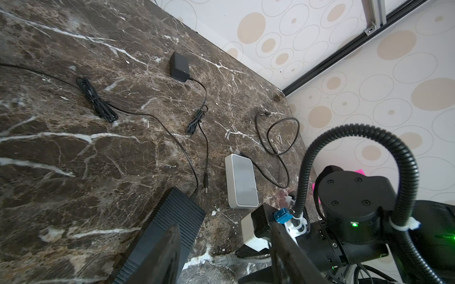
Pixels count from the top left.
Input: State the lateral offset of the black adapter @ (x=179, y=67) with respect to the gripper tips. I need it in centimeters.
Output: 9.3 to the left
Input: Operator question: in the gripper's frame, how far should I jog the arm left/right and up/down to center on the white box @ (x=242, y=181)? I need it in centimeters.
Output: 4.0 to the right, then 13.3 down
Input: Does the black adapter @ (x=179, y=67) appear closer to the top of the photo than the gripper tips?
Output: yes
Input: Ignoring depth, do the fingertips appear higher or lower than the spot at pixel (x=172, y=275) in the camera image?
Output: higher
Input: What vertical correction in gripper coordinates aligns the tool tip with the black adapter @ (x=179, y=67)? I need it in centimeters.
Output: 6.8 up
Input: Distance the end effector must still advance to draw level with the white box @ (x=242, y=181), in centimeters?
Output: 20.3
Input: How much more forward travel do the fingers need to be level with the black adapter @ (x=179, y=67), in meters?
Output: 0.307
